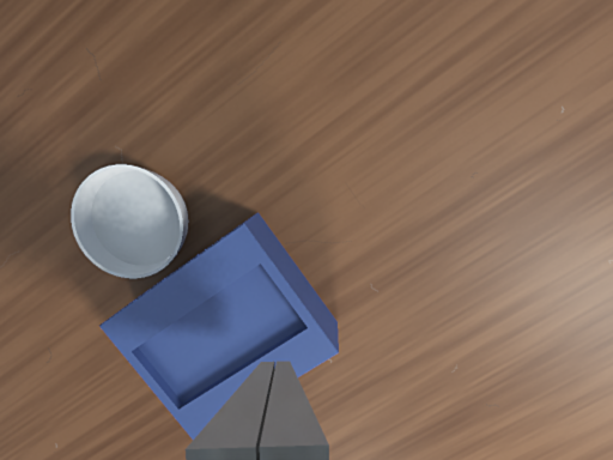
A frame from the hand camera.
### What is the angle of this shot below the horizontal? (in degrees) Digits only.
78

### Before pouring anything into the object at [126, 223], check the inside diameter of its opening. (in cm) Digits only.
5.8

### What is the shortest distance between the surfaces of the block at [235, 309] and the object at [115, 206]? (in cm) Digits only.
0.5

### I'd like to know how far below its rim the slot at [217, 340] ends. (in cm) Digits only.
0.6

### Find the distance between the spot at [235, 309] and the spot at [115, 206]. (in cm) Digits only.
9.1

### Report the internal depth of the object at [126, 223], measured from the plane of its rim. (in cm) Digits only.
1.2

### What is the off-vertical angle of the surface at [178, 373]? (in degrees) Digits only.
90

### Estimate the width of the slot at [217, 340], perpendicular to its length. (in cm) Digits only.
3.9

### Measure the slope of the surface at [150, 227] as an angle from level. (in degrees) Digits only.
0

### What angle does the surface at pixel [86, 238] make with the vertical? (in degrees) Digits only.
10

